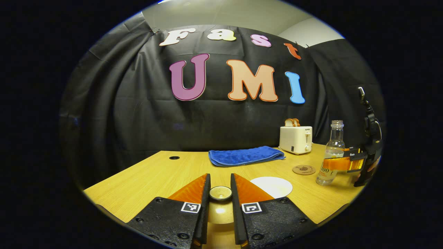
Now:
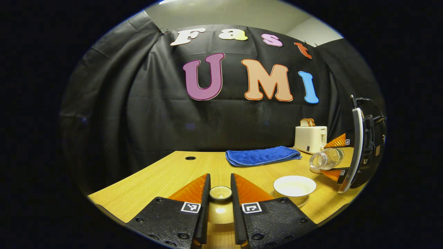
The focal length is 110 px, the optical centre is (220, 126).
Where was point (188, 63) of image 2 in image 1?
[174, 63]
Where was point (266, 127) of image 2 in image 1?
[249, 127]
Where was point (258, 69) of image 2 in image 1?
[243, 69]
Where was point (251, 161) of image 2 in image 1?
[232, 161]
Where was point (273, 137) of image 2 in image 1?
[257, 137]
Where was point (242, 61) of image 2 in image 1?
[227, 62]
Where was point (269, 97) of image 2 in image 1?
[253, 97]
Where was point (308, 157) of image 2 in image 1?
[291, 158]
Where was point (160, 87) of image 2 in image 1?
[147, 87]
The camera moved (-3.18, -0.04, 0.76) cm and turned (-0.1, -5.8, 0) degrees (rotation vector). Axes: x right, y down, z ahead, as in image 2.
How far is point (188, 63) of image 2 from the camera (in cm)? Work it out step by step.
In image 1: (174, 63)
Lens distortion: too large to triangulate
Depth ~ 59.9 cm
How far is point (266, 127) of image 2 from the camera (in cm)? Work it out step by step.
In image 1: (249, 127)
Lens distortion: small
With the camera's turn undone = (249, 127) rotated by (0.1, 5.8, 0) degrees = (261, 127)
Disparity in x = 261 - 266 = -5 px, too small to triangulate
Depth ~ 61.8 cm
